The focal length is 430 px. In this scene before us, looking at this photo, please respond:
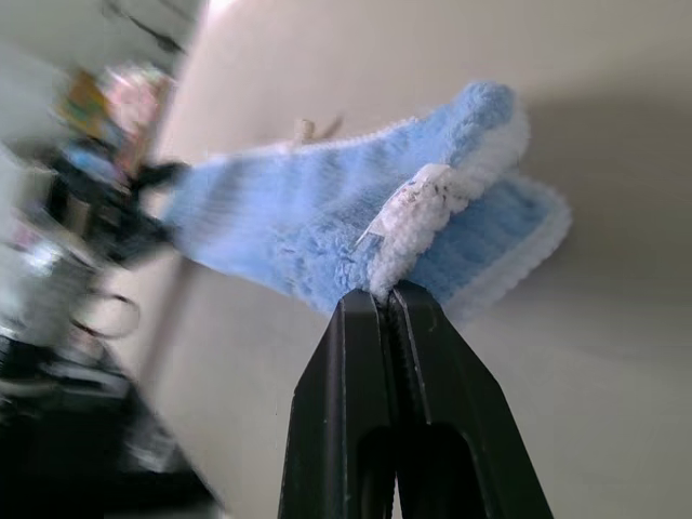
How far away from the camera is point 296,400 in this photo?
6.5 cm

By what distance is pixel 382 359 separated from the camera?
0.067 metres

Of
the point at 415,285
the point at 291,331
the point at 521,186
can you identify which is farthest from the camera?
the point at 291,331

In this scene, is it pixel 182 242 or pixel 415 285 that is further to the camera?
pixel 182 242

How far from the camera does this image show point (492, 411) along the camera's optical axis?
2.39 inches

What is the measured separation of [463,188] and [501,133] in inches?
0.97

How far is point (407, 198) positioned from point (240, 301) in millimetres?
237

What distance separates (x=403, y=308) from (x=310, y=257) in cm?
5.2

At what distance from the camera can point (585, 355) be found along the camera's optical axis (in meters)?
0.133

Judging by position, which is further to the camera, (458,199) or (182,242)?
(182,242)

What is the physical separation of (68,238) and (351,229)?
31.2 centimetres

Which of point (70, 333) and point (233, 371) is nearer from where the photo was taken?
point (233, 371)

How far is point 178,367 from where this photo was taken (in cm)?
36.2

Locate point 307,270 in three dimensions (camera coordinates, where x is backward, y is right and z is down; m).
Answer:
(-0.125, -0.010, 0.003)

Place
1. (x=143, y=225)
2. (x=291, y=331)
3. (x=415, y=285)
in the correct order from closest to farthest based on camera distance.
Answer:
(x=415, y=285) < (x=291, y=331) < (x=143, y=225)

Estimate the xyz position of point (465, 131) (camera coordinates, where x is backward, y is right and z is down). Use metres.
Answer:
(-0.110, 0.032, -0.033)

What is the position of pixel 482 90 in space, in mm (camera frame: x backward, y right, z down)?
(-116, 39, -46)

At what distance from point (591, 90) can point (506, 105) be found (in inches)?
2.82

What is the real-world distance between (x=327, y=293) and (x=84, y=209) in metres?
0.297

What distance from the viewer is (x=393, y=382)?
68mm

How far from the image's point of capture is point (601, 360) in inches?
5.16

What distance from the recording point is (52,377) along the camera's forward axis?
0.431 m

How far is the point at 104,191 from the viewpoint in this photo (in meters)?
0.344
